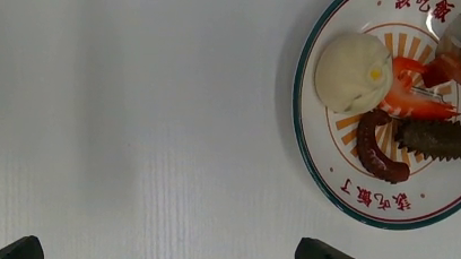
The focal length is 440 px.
(1) I need to know whether the plate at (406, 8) is less than 20 cm from the hand's fingertips.
(A) No (B) Yes
Solution: (A)
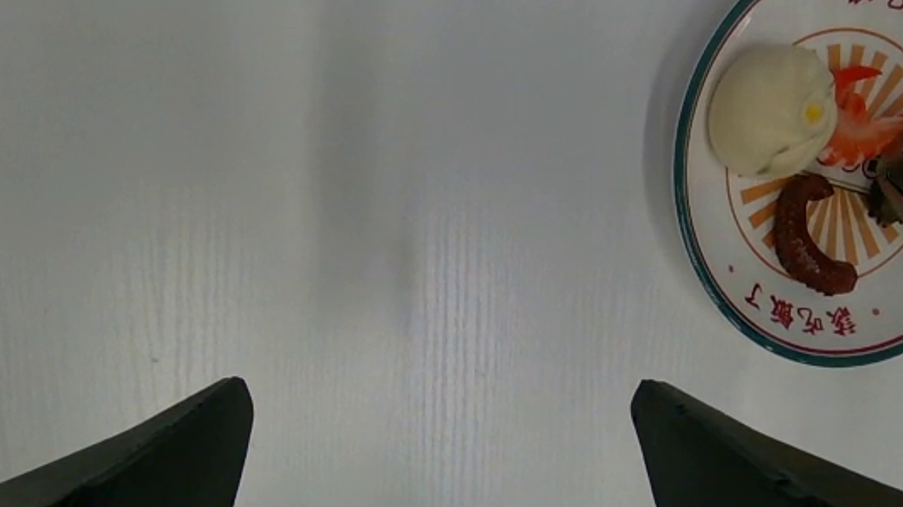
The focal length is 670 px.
(2) I need to know whether the plate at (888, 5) is less than 73 cm from the hand's fingertips.
(A) Yes (B) No
Solution: (A)
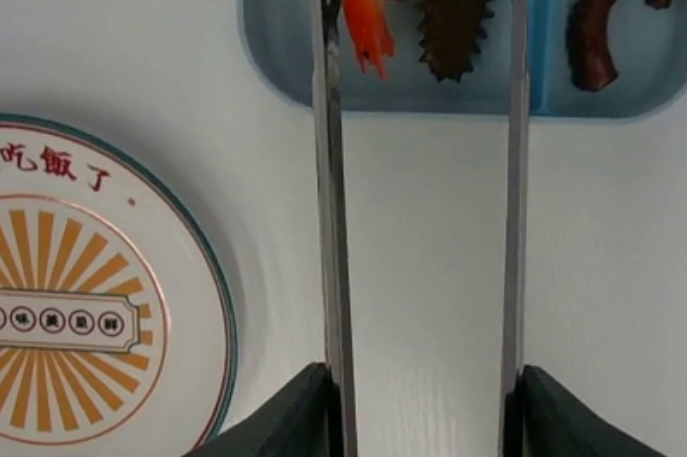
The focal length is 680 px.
(3) I need to know whether the round sunburst plate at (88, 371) is less than 46 cm from the hand's fingertips.
(A) No (B) Yes
Solution: (B)
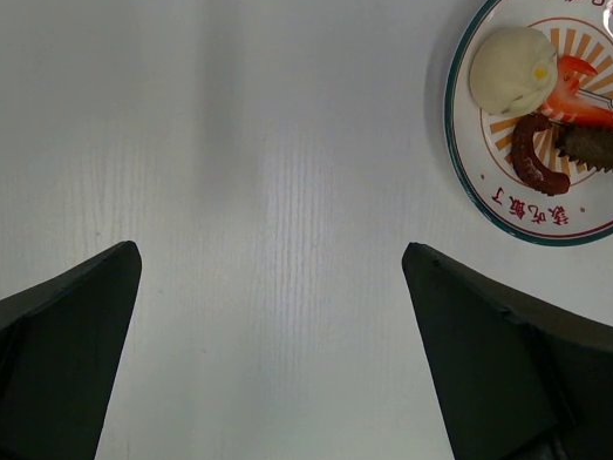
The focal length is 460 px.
(4) I need to know whether the plate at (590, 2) is less than 48 cm from the hand's fingertips.
(A) No (B) Yes
Solution: (B)
